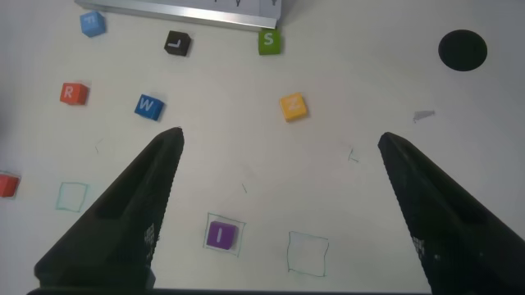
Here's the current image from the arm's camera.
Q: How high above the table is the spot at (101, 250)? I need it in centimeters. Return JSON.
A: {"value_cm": 28.8}
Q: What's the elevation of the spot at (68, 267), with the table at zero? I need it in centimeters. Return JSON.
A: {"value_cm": 29.2}
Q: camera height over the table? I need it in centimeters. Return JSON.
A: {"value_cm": 35.5}
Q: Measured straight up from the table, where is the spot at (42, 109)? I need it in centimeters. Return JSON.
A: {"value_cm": 0.0}
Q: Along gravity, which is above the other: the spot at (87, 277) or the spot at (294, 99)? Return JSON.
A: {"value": "spot at (87, 277)"}
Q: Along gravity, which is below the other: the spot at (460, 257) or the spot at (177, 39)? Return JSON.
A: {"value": "spot at (177, 39)"}
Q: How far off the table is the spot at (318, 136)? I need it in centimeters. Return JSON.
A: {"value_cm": 0.0}
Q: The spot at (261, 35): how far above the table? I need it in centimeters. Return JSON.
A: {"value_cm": 1.8}
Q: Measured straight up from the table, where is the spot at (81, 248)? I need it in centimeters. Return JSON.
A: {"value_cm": 28.8}
